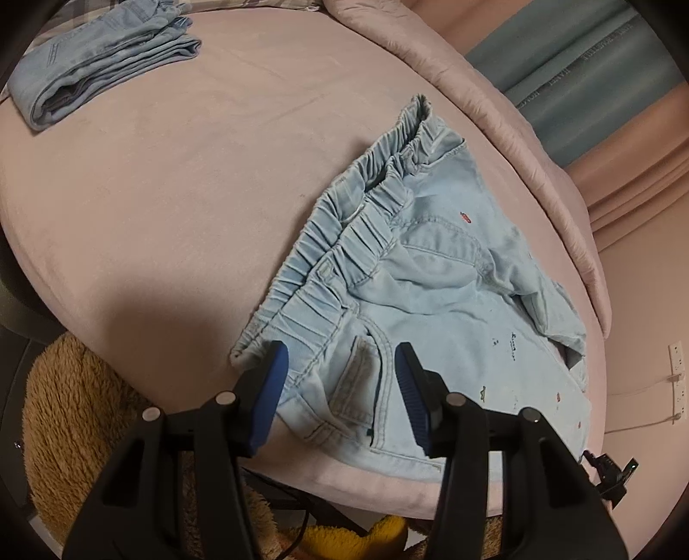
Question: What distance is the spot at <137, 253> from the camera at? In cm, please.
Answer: 10.3 cm.

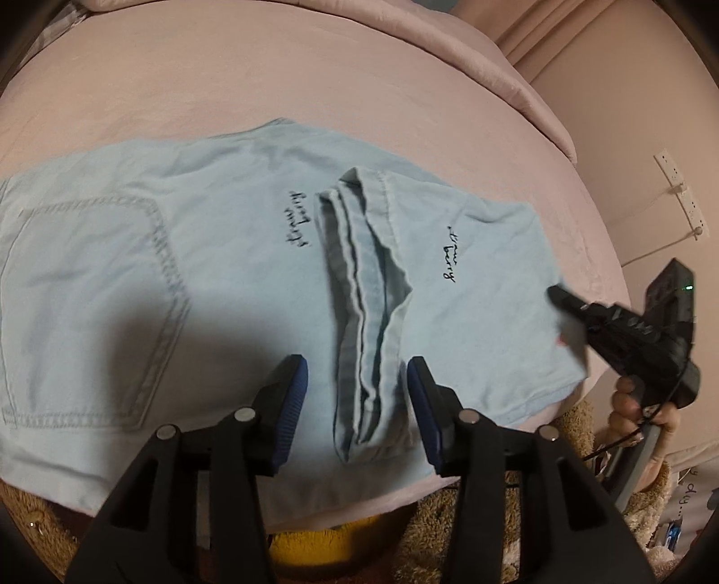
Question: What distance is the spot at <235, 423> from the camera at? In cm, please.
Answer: 6.5 cm.

